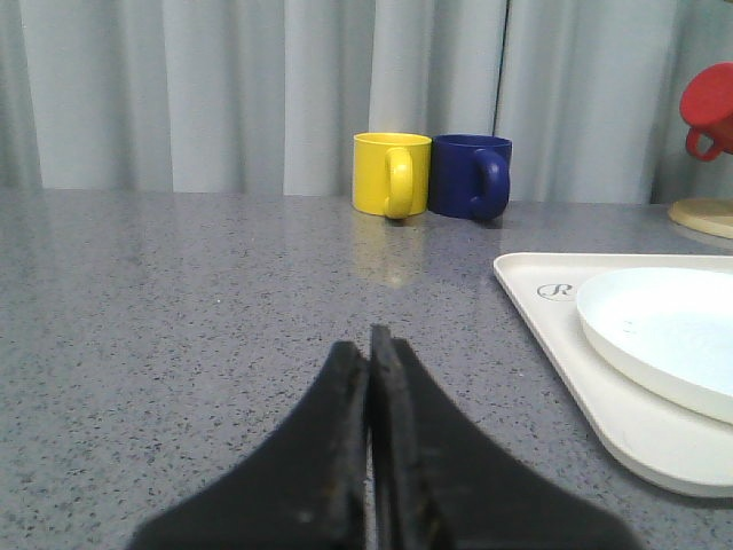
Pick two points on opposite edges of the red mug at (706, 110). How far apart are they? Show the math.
True size ≈ 9.2 cm
Opposite edges: (706, 69), (706, 160)
Size in the image = 160 - 69 = 91 px
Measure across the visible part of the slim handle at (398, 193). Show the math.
True size ≈ 7.2 cm
Opposite edges: (397, 218), (401, 148)
Size in the image = √((401 - 397)² + (218 - 148)²) = 70 px
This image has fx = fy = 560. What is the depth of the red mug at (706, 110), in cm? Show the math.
Depth = focal length × true size / size in the image = 560 × 9.2 / 91 = 56.6 cm
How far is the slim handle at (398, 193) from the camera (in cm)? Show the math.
Depth = focal length × true size / size in the image = 560 × 7.2 / 70 = 57.6 cm
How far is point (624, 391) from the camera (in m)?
0.30
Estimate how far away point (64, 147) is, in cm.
68.5
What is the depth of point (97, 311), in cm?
37.6
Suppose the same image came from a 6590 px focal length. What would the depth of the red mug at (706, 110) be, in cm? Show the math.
Depth = focal length × true size / size in the image = 6590 × 9.2 / 91 = 666.2 cm
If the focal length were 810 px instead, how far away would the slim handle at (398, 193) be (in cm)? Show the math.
Depth = focal length × true size / size in the image = 810 × 7.2 / 70 = 83.3 cm
